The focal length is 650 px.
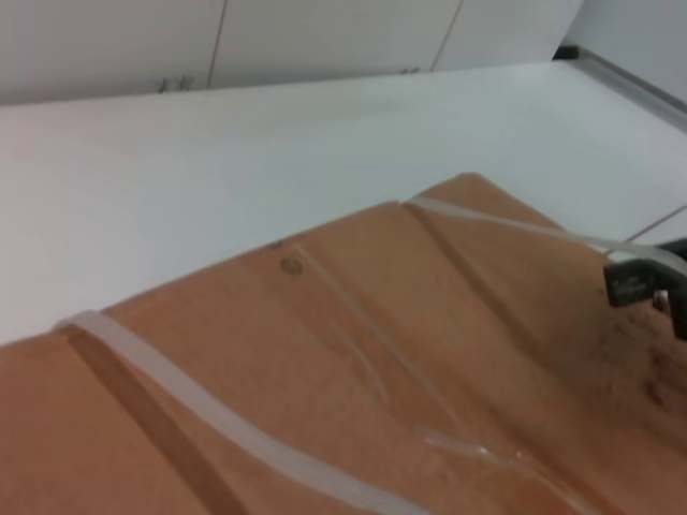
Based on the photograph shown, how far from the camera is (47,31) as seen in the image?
0.583 metres

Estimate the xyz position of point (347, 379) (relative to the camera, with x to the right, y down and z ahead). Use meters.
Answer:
(0.007, 0.079, 0.432)

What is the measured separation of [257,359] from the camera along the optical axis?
42.2 centimetres

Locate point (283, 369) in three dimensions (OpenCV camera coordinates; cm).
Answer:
(-3.4, 7.1, 42.3)

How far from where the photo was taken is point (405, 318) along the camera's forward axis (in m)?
0.497

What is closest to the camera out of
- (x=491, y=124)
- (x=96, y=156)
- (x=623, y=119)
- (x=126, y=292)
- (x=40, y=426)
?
(x=40, y=426)

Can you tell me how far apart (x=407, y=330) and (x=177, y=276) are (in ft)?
0.589

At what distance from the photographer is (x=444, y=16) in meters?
0.918

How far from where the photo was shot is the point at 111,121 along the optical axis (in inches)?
25.16

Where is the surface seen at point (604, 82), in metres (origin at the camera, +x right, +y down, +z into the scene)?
(0.499, -0.332, 1.227)

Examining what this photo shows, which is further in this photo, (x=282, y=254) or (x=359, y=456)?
(x=282, y=254)

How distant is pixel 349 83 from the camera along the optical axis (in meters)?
0.869

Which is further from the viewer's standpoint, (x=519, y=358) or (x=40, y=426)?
(x=519, y=358)

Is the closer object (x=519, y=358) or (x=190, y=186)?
(x=519, y=358)

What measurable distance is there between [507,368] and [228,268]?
21.8cm

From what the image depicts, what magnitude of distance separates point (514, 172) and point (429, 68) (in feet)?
0.841

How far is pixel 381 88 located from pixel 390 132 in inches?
4.74

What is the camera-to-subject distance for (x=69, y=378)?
0.372 metres

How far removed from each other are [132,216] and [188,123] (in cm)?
17.2

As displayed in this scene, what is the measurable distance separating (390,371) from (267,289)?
0.108 m

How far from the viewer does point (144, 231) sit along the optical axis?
0.529 meters

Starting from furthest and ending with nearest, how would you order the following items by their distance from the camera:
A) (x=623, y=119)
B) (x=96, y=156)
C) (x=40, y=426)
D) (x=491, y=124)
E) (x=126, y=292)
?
1. (x=623, y=119)
2. (x=491, y=124)
3. (x=96, y=156)
4. (x=126, y=292)
5. (x=40, y=426)

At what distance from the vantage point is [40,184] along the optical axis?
1.769 ft
